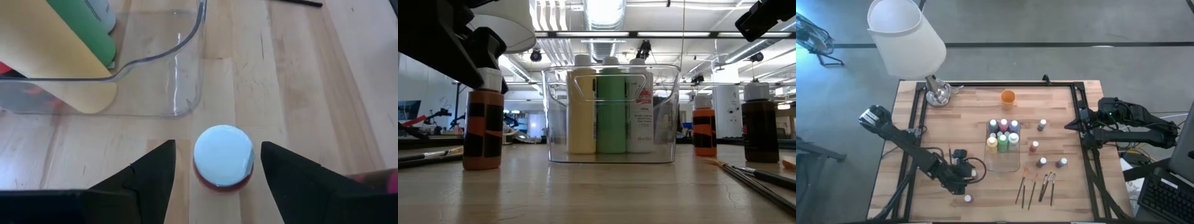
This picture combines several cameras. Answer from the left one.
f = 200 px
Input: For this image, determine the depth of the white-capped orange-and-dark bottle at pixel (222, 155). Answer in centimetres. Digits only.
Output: 9.0
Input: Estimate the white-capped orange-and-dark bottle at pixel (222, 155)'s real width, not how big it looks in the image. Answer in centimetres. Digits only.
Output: 2.7
